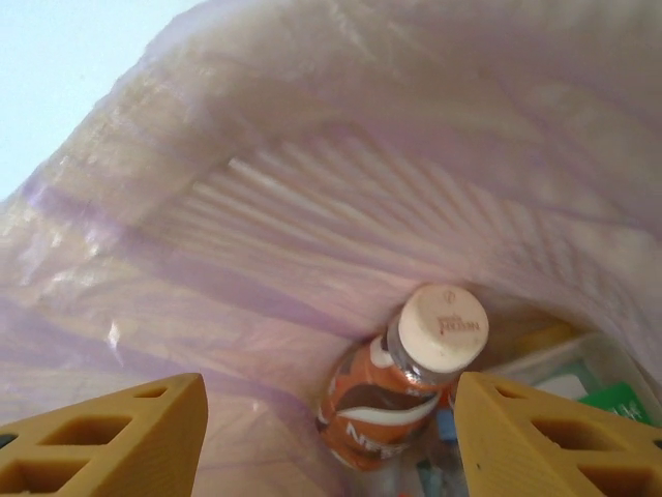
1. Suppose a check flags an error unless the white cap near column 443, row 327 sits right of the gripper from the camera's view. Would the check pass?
yes
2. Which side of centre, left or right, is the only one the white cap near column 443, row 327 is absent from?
left
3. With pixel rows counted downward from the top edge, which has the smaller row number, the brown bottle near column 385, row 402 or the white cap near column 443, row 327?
the white cap
